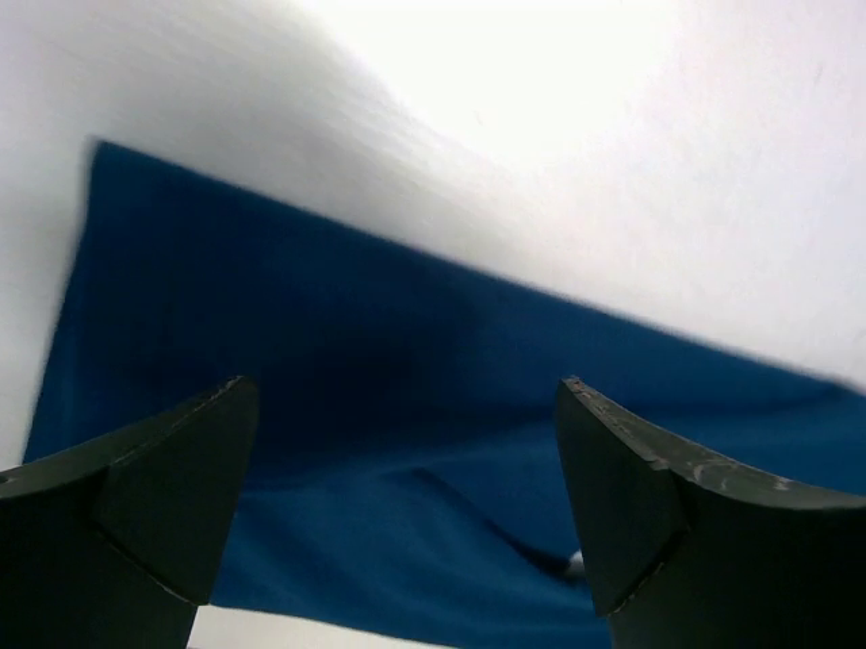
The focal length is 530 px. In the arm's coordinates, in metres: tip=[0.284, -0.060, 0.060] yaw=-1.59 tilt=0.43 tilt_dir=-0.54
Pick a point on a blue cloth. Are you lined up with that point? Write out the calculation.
Blue cloth: at (403, 494)
Going straight down, the gripper lands at: (378, 310)
Gap right in the picture ≈ 0.008 m
Gap up in the picture ≈ -0.094 m
Picture right, in the arm's axes = (cos(yaw), sin(yaw)) = (cos(-1.59), sin(-1.59)) = (-0.019, -1.000)
Picture up, in the arm's axes = (-sin(yaw), cos(yaw)) = (1.000, -0.019)
Move = gap right × picture right + gap up × picture up = 0.008 × (-0.019, -1.000) + (-0.094) × (1.000, -0.019) = (-0.094, -0.006) m
New position = tip + move = (0.284, -0.060) + (-0.094, -0.006) = (0.190, -0.066) m
Distance to move = √((-0.094)² + (-0.006)²) = 0.094 m
Lined up (within 0.02 m)? 0.094 ≥ 0.02, so no
